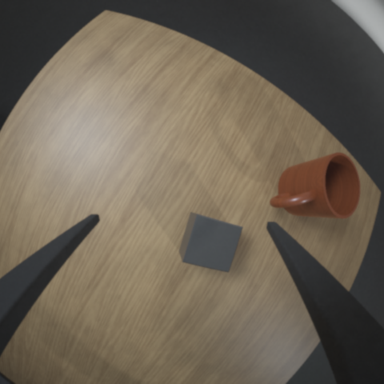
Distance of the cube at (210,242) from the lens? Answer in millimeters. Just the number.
171
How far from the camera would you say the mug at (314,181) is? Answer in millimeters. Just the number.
166
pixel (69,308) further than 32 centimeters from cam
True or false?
False.
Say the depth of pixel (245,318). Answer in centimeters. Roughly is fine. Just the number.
22
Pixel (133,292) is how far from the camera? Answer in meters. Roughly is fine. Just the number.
0.20
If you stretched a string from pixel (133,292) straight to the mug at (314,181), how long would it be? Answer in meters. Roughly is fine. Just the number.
0.23
